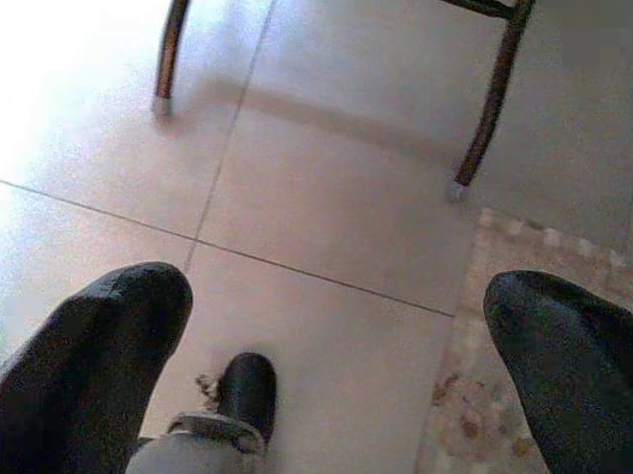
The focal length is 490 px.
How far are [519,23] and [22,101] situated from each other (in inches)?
24.94

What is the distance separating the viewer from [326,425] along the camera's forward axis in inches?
24.13

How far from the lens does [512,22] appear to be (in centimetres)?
59.5

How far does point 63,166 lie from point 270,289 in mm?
313

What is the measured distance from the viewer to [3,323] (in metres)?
0.573

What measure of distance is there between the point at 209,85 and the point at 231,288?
10.77 inches

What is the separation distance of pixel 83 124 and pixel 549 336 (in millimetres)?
660

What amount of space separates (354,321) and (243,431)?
330 millimetres

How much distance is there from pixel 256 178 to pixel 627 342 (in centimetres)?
59.0

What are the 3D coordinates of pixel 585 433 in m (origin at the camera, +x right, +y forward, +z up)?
(0.039, 0.073, -0.029)

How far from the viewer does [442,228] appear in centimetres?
66.4

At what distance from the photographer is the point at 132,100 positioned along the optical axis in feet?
2.076

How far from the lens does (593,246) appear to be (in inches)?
27.14

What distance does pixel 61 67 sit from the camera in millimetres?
628

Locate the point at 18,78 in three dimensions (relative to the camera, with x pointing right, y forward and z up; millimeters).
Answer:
(-393, 619, 209)

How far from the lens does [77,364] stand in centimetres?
6.1

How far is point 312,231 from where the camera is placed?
64.1cm

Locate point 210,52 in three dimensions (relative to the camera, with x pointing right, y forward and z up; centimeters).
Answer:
(-14.4, 65.3, 25.1)
